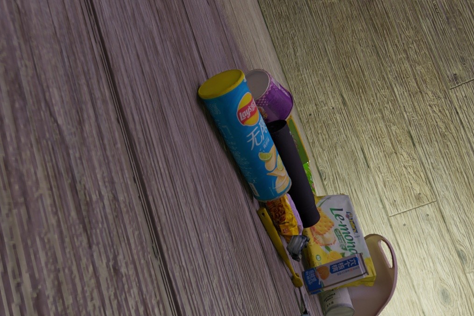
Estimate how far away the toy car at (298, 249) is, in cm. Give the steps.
Edge pixels: (303, 235), (293, 259)
Physical span across the line of sight: about 4.8 cm
Span in pixels = sqrt((303 - 293)^2 + (259 - 235)^2) = 26 px
Focal length: about 430 px
Distance from the camera = focal length * physical span / span in pixels = 430 * 4.8 / 26 = 79.4 cm
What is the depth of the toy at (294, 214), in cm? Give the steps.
Edge pixels: (287, 193), (301, 234)
Physical span across the line of sight: about 8.9 cm
Span in pixels = sqrt((301 - 287)^2 + (234 - 193)^2) = 43 px
Distance from the camera = focal length * physical span / span in pixels = 430 * 8.9 / 43 = 89.0 cm
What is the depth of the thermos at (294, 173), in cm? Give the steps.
Edge pixels: (276, 120), (311, 226)
Physical span across the line of sight: about 24.4 cm
Span in pixels = sqrt((311 - 276)^2 + (226 - 120)^2) = 112 px
Distance from the camera = focal length * physical span / span in pixels = 430 * 24.4 / 112 = 93.7 cm
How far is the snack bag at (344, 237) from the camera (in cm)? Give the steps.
Edge pixels: (340, 194), (340, 287)
Physical span across the line of sight: about 22.6 cm
Span in pixels = 287 - 194 = 93 px
Distance from the camera = focal length * physical span / span in pixels = 430 * 22.6 / 93 = 104.5 cm
